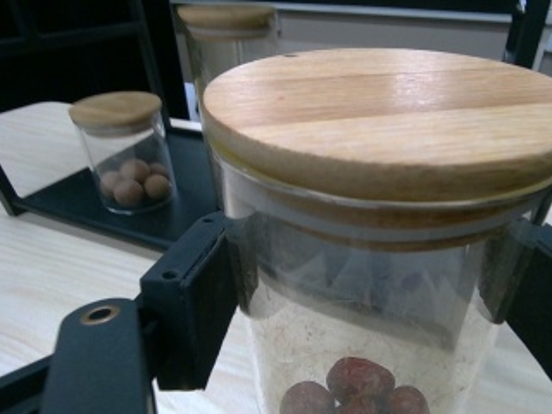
If a vertical crop line were drawn between the jar located at (116, 116) and the round bamboo lid located at (364, 125), which side, left or right, should you keep to retain the round bamboo lid located at (364, 125)?
Answer:
right
Would the camera flash's light be stronger by the time it reached the jar located at (116, 116) than at the round bamboo lid located at (364, 125)?
Answer:
no
Suppose a person claims the jar located at (116, 116) is farther from the lens than the round bamboo lid located at (364, 125). Is that person wrong or right?
Answer:
right
In a horizontally flipped copy of this photo, is the round bamboo lid located at (364, 125) to the left or right of the jar located at (116, 116)?
Answer:
left
